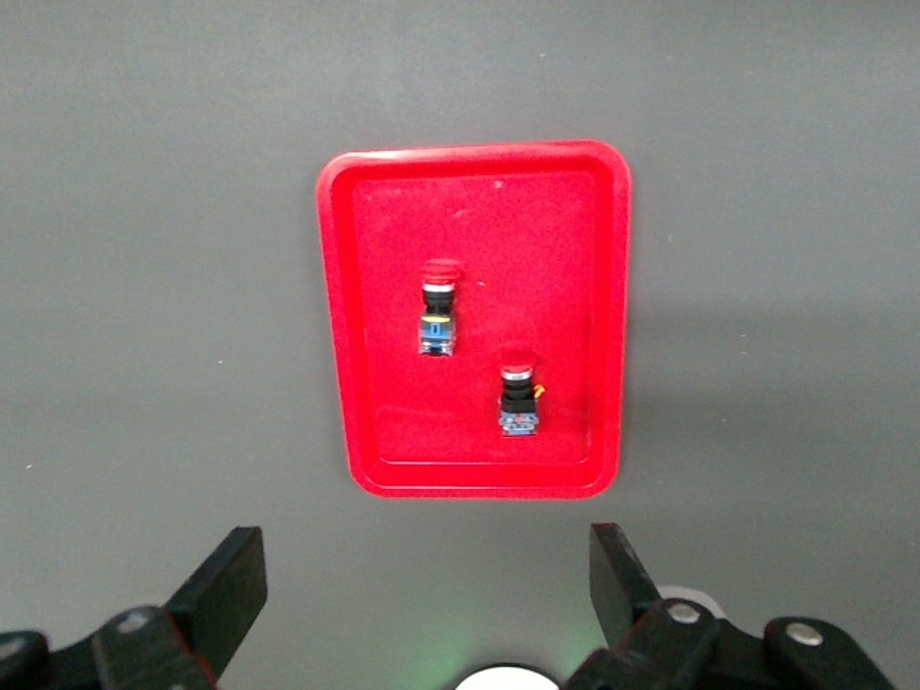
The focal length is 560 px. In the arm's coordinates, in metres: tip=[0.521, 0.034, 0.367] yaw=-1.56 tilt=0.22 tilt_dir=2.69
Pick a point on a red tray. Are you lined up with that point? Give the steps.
Red tray: pixel (532, 216)
Spot straight below the gripper: (492, 305)
Error right in the picture: about 0.036 m
Error up in the picture: about 0.081 m
Picture right, in the arm's axes = (cos(yaw), sin(yaw)) = (cos(-1.56), sin(-1.56)) = (0.011, -1.000)
Picture up, in the arm's axes = (-sin(yaw), cos(yaw)) = (1.000, 0.011)
Move = error right * picture right + error up * picture up = 0.036 * (0.011, -1.000) + 0.081 * (1.000, 0.011) = (0.081, -0.035) m
New position = tip + move = (0.521, 0.034) + (0.081, -0.035) = (0.602, -0.001) m
Distance to move = sqrt(0.081^2 + (-0.035)^2) = 0.088 m
Lined up (within 0.02 m)? 0.088 >= 0.02, so no
